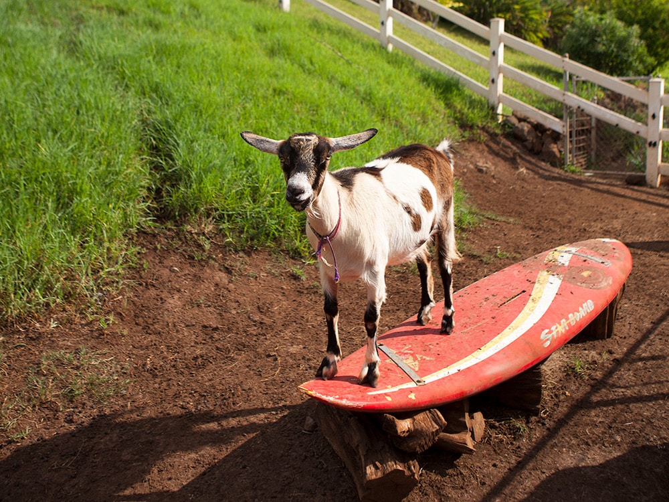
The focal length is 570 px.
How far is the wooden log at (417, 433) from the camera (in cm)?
324.4
